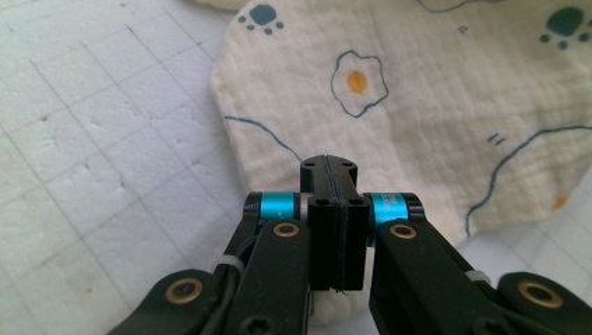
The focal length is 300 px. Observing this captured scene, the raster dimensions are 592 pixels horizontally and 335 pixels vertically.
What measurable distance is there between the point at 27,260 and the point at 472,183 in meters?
0.151

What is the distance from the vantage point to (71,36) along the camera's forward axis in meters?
0.127

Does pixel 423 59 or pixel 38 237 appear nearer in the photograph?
pixel 38 237

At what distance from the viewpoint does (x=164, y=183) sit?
10.9 centimetres

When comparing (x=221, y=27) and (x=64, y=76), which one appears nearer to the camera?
(x=64, y=76)

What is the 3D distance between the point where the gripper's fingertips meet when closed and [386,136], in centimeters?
3.5

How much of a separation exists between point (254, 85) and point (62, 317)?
0.102 m

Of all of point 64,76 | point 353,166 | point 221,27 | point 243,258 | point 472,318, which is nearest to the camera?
point 472,318

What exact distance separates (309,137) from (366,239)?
47mm

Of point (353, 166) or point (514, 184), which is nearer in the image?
point (353, 166)

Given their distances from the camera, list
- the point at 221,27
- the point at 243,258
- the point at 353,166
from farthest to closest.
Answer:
the point at 221,27 > the point at 353,166 > the point at 243,258

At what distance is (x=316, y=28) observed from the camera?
0.133m

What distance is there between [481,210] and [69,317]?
151 mm

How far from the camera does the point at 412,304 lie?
0.181ft

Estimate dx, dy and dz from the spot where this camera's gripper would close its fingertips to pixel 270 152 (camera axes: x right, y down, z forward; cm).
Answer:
(-1.8, -1.2, -1.0)

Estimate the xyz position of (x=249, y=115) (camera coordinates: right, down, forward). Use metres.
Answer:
(-0.019, -0.021, 0.124)

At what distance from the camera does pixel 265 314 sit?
4.9cm

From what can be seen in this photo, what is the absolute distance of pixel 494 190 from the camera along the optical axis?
0.413 feet

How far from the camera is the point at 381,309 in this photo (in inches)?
2.82

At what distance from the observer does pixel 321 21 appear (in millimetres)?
135

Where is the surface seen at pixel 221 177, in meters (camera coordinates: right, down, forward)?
(-0.028, 0.004, 0.115)

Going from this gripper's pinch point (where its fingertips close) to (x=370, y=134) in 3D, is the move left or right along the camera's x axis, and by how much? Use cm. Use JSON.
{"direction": "right", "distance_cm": 2.2}

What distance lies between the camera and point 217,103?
126 millimetres

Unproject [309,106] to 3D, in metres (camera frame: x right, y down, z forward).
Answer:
(0.005, -0.025, 0.126)

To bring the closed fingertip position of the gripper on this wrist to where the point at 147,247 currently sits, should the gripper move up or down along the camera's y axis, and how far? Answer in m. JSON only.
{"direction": "down", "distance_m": 0.019}

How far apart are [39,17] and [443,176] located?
178 mm

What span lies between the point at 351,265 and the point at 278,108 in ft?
0.213
